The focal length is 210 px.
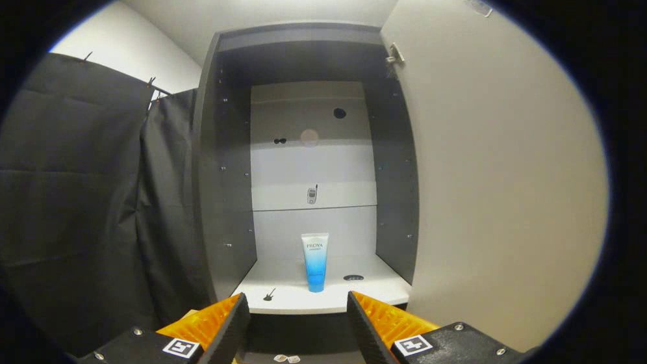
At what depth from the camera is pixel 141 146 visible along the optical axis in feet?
2.392

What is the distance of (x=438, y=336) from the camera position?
0.060m

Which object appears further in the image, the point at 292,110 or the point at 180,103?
the point at 180,103

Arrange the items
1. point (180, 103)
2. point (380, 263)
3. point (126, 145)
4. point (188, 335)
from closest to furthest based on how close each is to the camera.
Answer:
point (188, 335) < point (380, 263) < point (126, 145) < point (180, 103)

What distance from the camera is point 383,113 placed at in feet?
1.516

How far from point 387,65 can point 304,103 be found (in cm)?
28.1

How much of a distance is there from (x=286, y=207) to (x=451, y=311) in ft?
1.496

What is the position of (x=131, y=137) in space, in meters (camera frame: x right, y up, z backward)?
(-0.881, 0.284, -0.677)

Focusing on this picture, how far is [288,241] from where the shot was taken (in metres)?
0.531

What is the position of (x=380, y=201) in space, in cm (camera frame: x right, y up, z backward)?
(14.6, -5.3, -53.2)

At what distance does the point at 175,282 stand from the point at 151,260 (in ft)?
0.475

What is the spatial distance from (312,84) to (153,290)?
106.0 centimetres

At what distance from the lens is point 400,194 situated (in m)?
0.412

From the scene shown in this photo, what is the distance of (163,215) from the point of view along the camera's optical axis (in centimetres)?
66.6

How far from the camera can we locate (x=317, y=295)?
33.3cm

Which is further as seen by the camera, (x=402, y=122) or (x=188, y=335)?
(x=402, y=122)

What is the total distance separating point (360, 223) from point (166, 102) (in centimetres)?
117.7

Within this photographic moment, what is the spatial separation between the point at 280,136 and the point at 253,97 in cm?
17.1

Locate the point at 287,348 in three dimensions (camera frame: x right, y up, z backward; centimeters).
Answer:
(-7.0, -42.7, -33.4)

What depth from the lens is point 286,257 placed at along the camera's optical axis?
52.6 cm

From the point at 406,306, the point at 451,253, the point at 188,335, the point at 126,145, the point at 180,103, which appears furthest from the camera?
the point at 180,103

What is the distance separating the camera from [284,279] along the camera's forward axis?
402 mm
